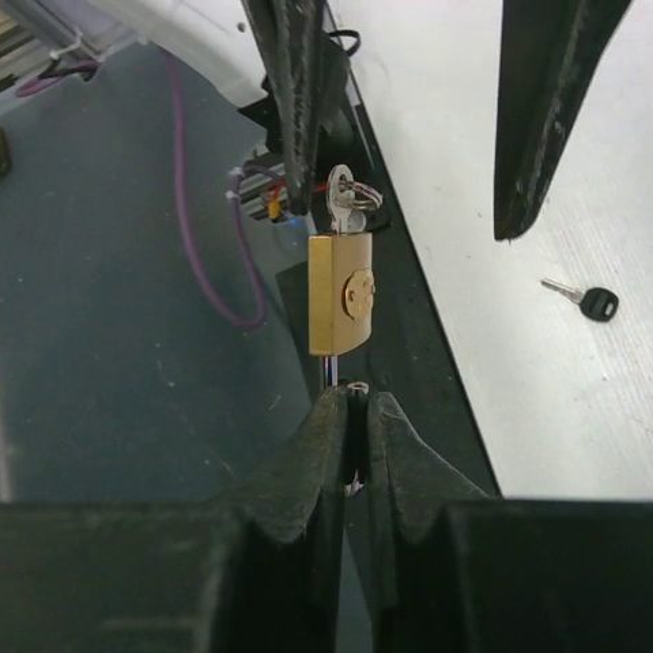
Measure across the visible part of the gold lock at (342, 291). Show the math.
True size ≈ 3.2 cm
Endpoints: (342, 234), (342, 353)
Apparent size = 353 - 234 = 119 px
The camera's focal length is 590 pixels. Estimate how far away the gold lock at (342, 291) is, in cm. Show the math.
Distance = focal length * true size / apparent size = 590 * 3.2 / 119 = 15.9 cm
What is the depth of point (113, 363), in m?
0.611
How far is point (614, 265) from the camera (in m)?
0.484
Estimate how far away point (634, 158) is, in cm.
49.7
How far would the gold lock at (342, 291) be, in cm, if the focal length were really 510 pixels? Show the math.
Distance = focal length * true size / apparent size = 510 * 3.2 / 119 = 13.7 cm
